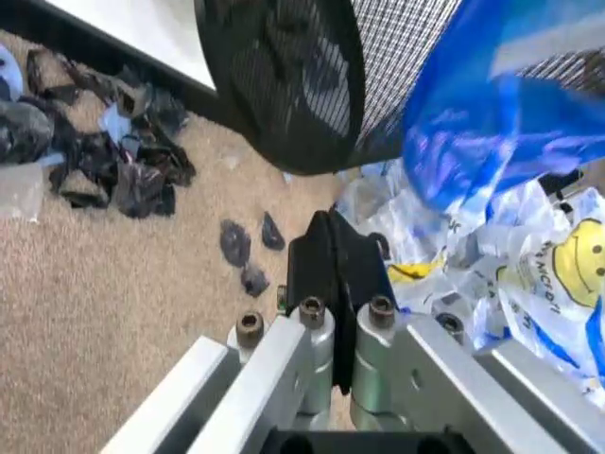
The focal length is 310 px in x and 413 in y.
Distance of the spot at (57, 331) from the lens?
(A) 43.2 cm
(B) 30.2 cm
(B)
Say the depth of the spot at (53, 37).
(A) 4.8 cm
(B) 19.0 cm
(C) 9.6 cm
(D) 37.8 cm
(D)
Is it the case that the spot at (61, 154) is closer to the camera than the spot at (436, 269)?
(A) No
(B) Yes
(B)
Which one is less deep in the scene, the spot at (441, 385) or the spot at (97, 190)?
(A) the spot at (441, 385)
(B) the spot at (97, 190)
(A)
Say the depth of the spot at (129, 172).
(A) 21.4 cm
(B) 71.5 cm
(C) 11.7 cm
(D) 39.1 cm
(D)
